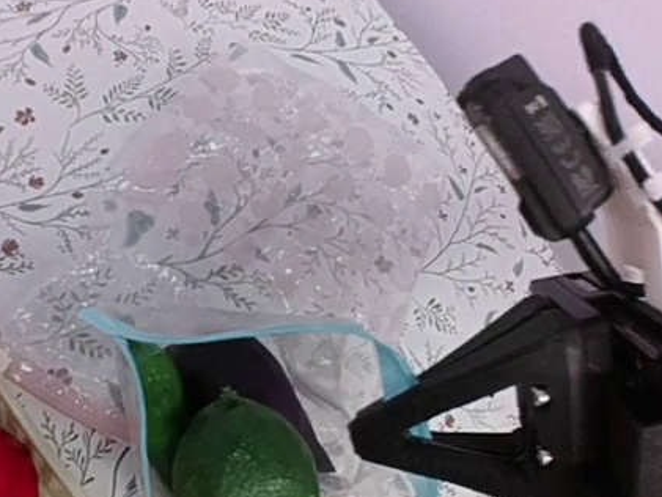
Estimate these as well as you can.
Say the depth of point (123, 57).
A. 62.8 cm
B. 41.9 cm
B
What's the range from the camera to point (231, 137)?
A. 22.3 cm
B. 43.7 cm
B
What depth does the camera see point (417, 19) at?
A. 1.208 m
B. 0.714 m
B
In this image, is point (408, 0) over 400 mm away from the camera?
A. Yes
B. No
A
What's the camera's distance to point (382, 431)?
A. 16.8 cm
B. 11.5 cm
A
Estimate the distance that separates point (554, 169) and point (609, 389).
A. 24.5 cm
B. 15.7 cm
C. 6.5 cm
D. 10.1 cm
C
